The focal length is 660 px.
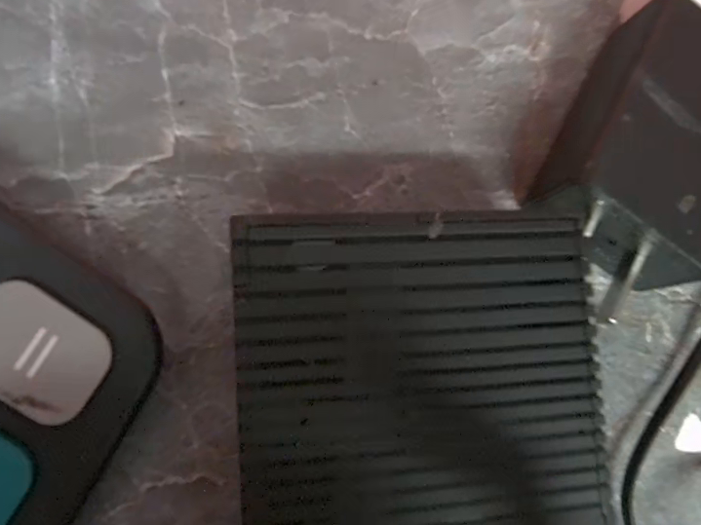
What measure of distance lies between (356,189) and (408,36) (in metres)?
0.037

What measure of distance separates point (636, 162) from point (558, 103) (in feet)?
0.108

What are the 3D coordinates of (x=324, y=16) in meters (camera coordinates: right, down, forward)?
(-0.006, -0.052, 0.149)

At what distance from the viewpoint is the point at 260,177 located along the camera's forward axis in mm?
140

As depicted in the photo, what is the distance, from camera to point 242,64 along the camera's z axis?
0.468ft

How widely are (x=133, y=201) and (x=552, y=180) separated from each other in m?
0.087

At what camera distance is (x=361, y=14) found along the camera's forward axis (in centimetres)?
15.0

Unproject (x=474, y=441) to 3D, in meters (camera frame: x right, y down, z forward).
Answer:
(0.022, 0.029, 0.115)

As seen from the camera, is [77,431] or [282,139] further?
[282,139]

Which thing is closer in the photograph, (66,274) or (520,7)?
(66,274)

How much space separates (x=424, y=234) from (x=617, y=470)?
0.074 m

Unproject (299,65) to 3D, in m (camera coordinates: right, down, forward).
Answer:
(-0.011, -0.041, 0.146)

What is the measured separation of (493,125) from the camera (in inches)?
6.05

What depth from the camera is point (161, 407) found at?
129 millimetres

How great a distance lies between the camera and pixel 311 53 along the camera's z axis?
5.77 inches

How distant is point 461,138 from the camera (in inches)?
5.97

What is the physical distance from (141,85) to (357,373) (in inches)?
2.88

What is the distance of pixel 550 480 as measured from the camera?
0.117 meters

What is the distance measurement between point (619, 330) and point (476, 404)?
0.184 ft

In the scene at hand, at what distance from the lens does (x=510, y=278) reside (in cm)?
12.0

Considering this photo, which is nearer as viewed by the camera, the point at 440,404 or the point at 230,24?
the point at 440,404
